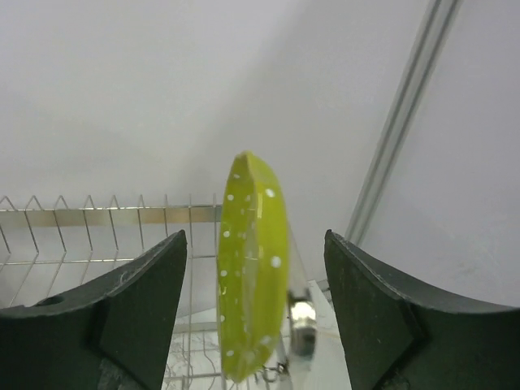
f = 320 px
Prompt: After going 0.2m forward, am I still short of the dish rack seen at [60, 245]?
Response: No

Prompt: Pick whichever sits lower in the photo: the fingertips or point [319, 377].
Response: Point [319, 377]

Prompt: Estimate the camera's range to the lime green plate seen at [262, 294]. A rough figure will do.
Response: 0.17m

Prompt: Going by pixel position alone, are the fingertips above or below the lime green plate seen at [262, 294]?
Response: Above

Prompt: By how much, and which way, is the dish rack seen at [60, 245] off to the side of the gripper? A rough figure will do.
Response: 0.28m left

